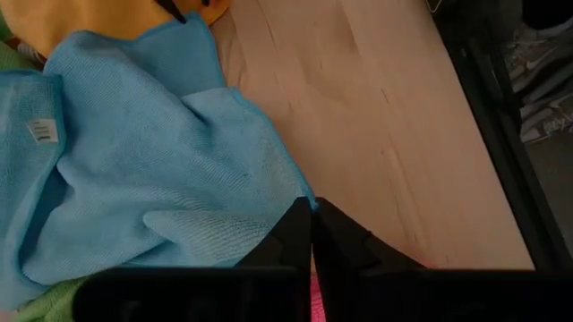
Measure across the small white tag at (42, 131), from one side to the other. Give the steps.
True span ≈ 2.1 cm
Edge pixels: (42, 119), (42, 142)
Span in the image = 142 - 119 = 23 px
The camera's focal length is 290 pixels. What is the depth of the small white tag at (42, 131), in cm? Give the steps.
Distance from the camera = focal length * true span / span in the image = 290 * 2.1 / 23 = 26.5 cm
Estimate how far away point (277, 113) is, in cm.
25.0
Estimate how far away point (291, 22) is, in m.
0.253
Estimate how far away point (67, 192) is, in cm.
25.6
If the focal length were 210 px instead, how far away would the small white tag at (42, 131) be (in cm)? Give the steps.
Distance from the camera = focal length * true span / span in the image = 210 * 2.1 / 23 = 19.2 cm
